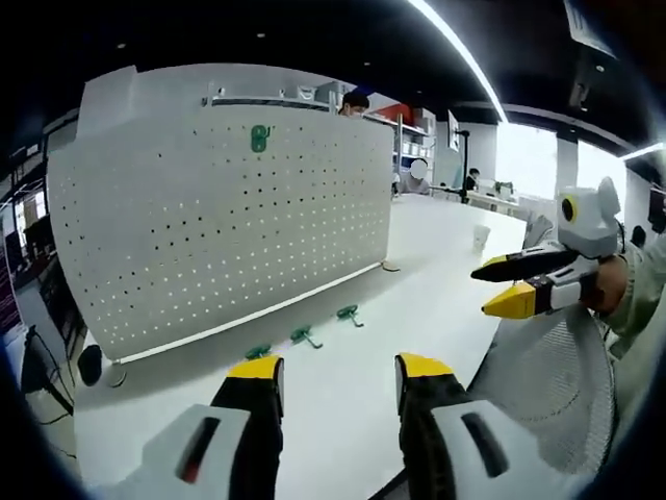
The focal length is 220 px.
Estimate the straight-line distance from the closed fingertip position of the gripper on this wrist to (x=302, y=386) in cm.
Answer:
18.7

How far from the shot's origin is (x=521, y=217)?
252.7cm

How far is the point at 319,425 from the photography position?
0.202 metres

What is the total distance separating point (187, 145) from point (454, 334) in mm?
520

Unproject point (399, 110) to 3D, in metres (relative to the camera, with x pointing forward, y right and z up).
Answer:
(3.999, 1.379, 3.180)

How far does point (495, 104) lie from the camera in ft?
8.545

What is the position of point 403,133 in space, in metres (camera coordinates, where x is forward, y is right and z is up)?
(3.861, 1.349, 2.451)

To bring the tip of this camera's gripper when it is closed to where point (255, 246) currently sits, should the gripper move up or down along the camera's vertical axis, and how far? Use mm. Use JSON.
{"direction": "up", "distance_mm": 64}

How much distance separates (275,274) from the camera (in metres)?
0.390

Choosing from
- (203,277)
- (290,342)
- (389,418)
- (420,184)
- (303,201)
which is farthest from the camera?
(420,184)

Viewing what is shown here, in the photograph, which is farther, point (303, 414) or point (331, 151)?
point (331, 151)

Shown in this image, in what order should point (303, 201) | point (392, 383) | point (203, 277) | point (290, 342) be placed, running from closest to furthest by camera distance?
point (392, 383)
point (203, 277)
point (290, 342)
point (303, 201)

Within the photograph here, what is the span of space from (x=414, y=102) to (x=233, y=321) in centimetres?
540.3

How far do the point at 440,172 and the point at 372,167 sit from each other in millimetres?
5351

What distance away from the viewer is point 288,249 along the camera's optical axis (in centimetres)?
39.4

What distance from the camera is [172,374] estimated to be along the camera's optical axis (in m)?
0.232

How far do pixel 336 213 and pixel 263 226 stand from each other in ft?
0.515

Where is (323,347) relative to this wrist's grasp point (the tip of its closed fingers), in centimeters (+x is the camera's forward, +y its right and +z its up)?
(20.2, -1.9, -9.5)

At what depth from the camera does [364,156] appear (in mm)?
442

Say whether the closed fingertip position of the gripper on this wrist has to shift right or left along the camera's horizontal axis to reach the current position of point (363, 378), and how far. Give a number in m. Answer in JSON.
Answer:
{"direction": "right", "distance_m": 0.040}

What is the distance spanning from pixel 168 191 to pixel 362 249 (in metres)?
0.430

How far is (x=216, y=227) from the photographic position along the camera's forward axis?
29.4 centimetres

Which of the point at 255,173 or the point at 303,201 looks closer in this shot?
the point at 255,173

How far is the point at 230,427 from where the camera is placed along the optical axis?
4.4 centimetres

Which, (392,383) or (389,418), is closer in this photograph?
(389,418)

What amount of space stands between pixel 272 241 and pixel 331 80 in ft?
12.261

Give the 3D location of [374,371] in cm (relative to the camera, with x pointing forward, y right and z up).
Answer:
(28.1, 5.3, -16.6)
